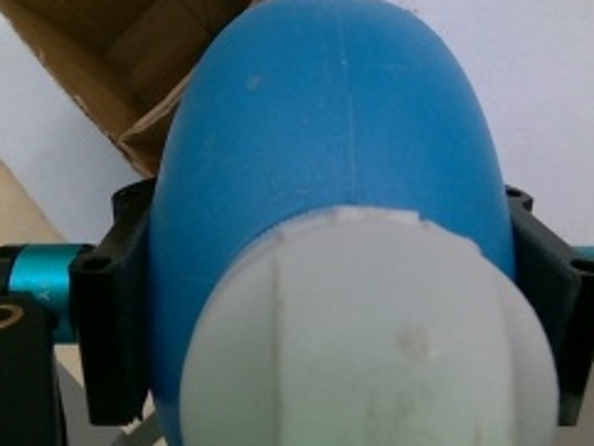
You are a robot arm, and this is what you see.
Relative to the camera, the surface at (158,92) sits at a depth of 39.2 centimetres.
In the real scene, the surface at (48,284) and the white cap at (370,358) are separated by 5.4 centimetres, point to point.
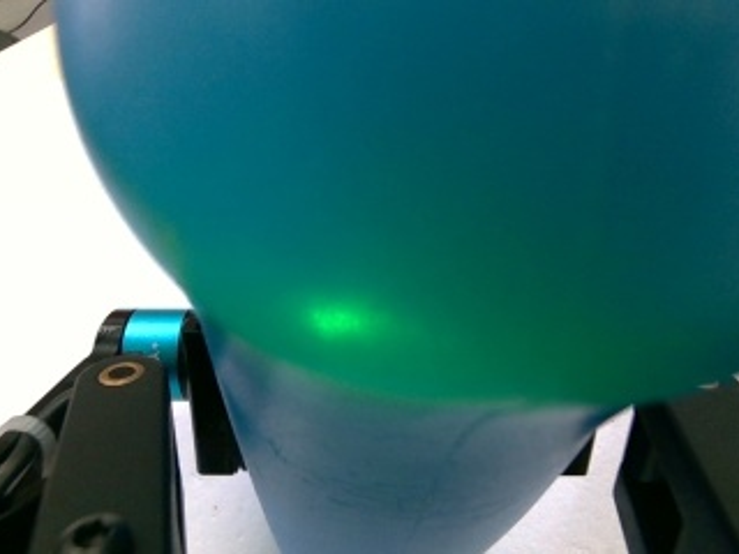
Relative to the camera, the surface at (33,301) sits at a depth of 19.2 centimetres.
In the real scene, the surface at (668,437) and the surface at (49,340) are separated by 19.8 centimetres, point to point.
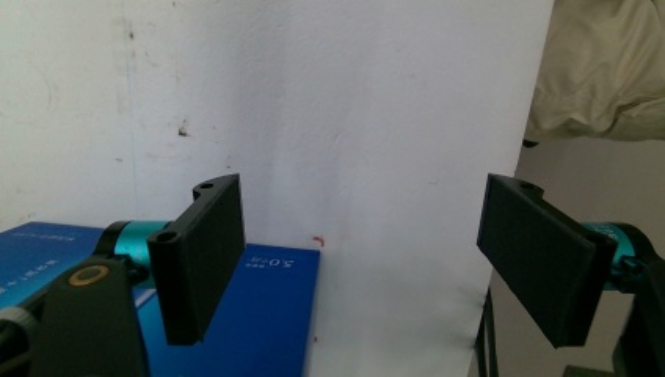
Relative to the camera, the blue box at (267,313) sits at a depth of 19.4 centimetres.
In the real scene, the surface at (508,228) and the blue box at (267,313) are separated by 14.6 centimetres, point to point.
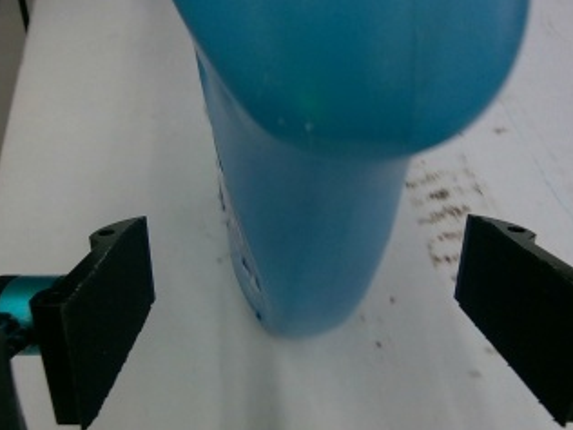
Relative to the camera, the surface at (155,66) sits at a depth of 25.1 centimetres.
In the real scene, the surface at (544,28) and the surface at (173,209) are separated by 27.2 centimetres, point to point.
